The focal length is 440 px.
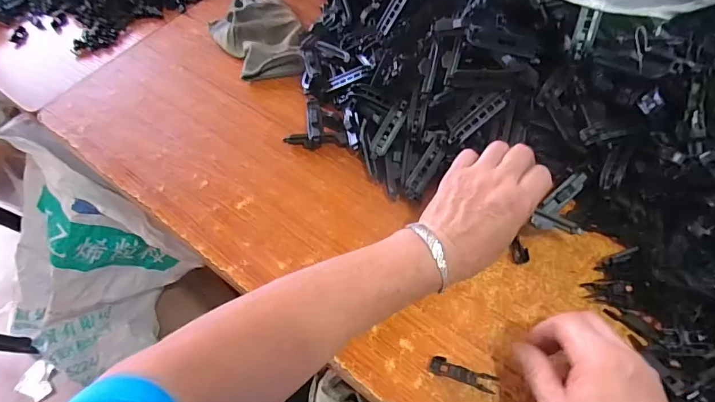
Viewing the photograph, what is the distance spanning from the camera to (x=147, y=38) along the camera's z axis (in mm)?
662

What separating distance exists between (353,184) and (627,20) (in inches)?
12.05

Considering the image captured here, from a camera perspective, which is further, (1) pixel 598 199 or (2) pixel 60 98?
(2) pixel 60 98

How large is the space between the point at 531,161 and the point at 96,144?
510 millimetres

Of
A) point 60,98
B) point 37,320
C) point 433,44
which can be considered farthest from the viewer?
point 37,320

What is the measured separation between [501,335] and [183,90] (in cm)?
49.3

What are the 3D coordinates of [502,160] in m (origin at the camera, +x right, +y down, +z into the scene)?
(0.126, -0.035, 0.393)

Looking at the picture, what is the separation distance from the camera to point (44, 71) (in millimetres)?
660

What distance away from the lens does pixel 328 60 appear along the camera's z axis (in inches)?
22.89

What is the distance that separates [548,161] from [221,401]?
15.20 inches

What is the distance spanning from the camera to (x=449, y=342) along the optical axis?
0.398m

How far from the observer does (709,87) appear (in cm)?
40.2

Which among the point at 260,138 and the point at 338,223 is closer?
the point at 338,223

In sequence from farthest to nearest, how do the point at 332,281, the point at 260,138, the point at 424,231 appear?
the point at 260,138
the point at 424,231
the point at 332,281

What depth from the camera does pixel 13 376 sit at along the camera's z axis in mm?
1056

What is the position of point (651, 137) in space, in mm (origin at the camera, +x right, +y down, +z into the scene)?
(277, -60, 429)

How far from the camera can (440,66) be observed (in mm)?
483

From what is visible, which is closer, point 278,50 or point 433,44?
point 433,44

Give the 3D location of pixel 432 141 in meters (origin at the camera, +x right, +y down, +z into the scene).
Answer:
(0.079, -0.063, 0.477)

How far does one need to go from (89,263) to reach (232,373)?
27.15 inches

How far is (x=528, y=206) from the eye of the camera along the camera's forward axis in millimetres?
369

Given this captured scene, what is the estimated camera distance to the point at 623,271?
41.7 cm
